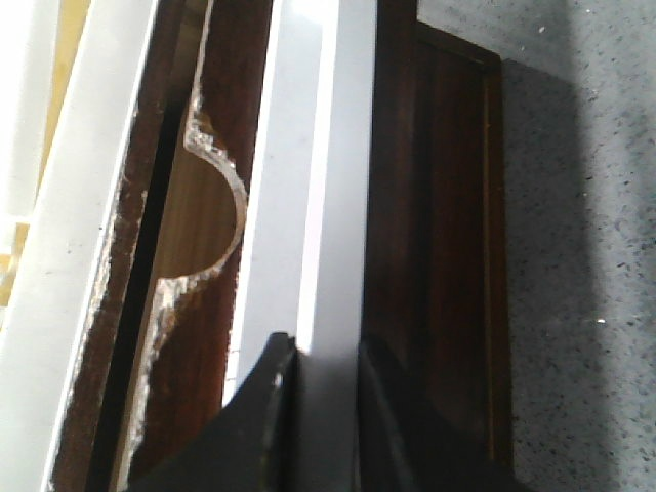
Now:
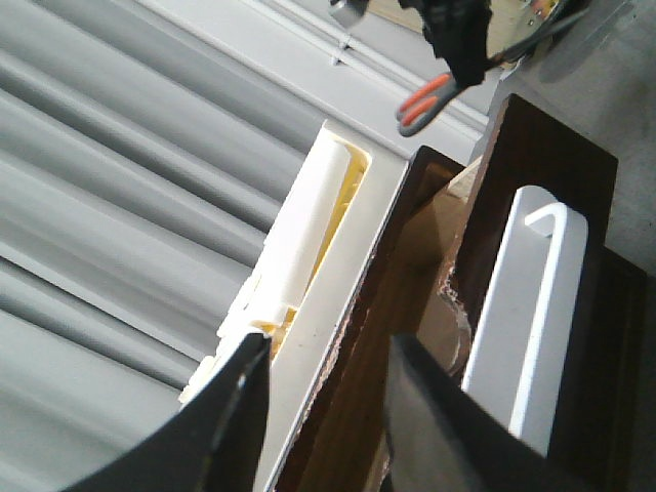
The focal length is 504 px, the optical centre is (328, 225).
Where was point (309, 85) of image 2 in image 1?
out of view
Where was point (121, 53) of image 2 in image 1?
out of view
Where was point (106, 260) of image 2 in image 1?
out of view
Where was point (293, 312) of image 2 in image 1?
[25, 226]
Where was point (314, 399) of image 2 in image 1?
[85, 342]
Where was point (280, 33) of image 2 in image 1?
out of view
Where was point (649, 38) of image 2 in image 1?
out of view
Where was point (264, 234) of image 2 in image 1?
hidden
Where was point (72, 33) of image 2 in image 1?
out of view
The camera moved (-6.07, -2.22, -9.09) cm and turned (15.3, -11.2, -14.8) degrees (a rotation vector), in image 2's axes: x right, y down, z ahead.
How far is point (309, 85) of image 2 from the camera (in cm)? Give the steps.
In image 1: out of view, so can't triangulate
Estimated depth ~ 121.6 cm
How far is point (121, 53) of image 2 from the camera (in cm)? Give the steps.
In image 1: out of view, so can't triangulate
Estimated depth ~ 102.0 cm
